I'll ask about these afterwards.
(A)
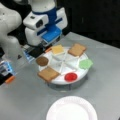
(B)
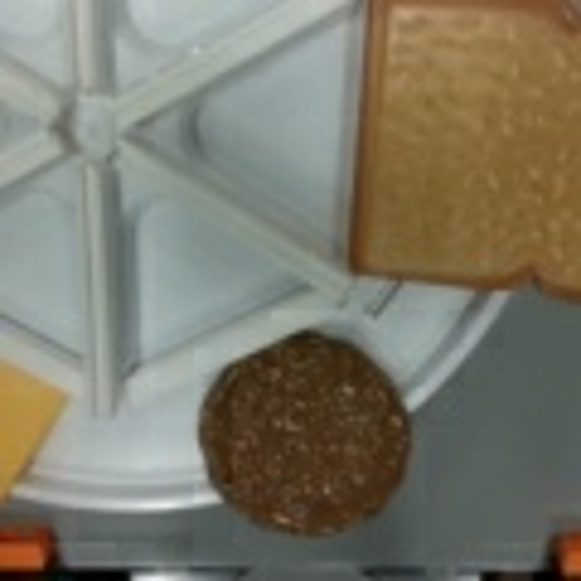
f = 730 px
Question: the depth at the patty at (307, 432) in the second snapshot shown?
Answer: 25.2 centimetres

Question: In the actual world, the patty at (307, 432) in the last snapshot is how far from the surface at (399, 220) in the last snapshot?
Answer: 8.2 centimetres

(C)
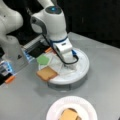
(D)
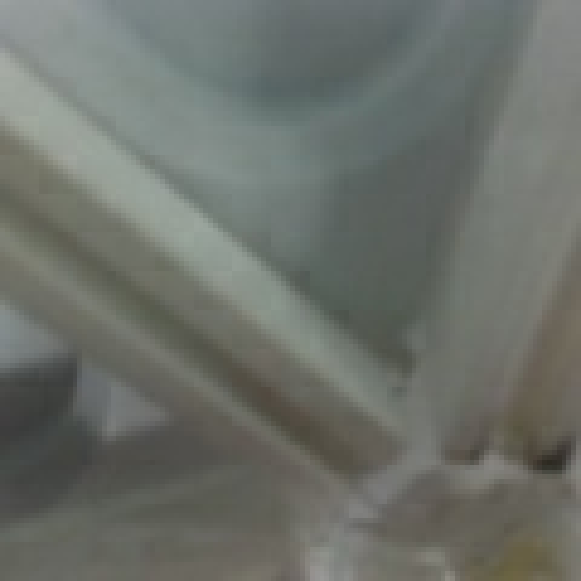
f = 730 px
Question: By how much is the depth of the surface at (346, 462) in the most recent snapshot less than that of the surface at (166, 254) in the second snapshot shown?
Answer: 19.1 centimetres

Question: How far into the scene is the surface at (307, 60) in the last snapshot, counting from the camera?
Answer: 4.4 centimetres

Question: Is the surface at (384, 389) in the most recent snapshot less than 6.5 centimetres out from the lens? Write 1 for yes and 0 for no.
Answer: 1

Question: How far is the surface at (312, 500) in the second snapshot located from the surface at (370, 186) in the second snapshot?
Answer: 11.2 centimetres

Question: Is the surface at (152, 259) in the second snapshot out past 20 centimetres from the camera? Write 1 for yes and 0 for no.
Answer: 1

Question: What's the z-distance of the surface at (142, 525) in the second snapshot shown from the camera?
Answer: 38.9 centimetres

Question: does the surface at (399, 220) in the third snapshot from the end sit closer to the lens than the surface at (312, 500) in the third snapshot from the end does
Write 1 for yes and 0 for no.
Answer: 1

